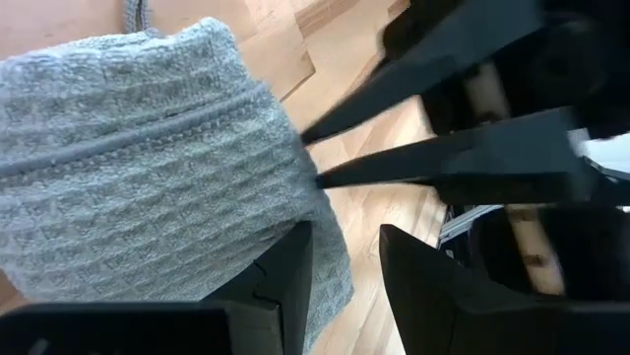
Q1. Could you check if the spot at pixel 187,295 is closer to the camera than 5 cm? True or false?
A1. false

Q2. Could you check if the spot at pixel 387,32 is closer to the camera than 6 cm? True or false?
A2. false

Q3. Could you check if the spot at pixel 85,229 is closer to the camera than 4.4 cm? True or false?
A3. false

